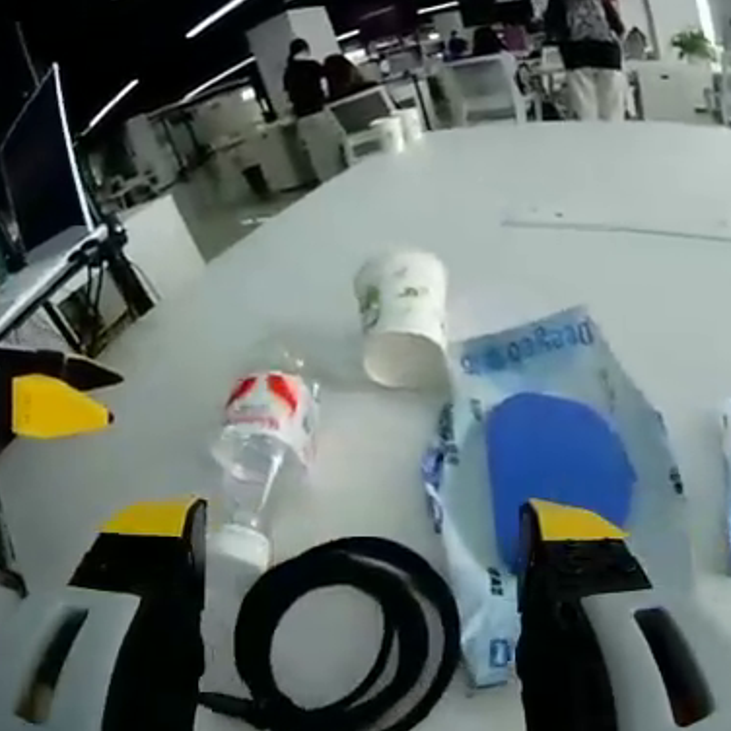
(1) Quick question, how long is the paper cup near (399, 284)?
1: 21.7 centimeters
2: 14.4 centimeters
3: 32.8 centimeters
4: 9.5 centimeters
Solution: 4: 9.5 centimeters
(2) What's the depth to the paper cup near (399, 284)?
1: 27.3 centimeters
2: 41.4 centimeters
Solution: 1: 27.3 centimeters
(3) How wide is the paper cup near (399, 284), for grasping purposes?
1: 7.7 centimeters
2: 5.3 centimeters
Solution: 2: 5.3 centimeters
